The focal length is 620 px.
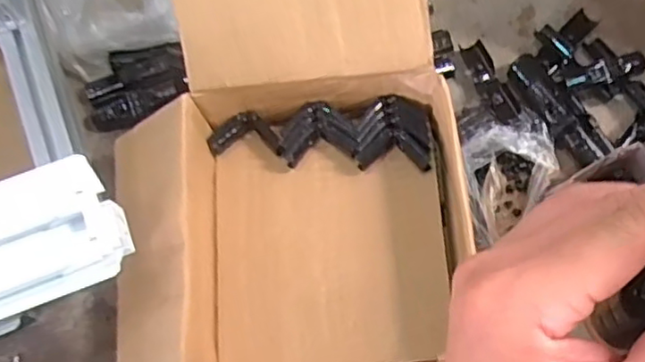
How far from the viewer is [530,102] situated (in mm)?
774

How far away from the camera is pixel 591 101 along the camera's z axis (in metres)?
0.780

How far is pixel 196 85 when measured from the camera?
0.721 metres

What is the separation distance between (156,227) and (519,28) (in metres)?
0.537

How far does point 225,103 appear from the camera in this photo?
741 mm

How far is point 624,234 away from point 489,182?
572mm

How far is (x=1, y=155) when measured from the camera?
0.849m

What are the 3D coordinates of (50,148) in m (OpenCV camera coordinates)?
(-0.277, -0.028, 0.708)

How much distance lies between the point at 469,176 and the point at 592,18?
0.994ft

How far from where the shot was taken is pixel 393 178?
73.8cm

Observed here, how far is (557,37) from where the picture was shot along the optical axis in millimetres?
823

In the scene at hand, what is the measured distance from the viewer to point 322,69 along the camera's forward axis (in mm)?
705

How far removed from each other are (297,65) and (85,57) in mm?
338

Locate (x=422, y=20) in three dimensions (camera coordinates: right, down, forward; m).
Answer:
(0.113, -0.170, 0.692)

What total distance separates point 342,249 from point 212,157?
196 mm

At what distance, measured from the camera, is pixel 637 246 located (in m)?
0.179

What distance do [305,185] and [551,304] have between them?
1.919ft

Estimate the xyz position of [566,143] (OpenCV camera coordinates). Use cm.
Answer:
(30.4, -4.5, 74.3)
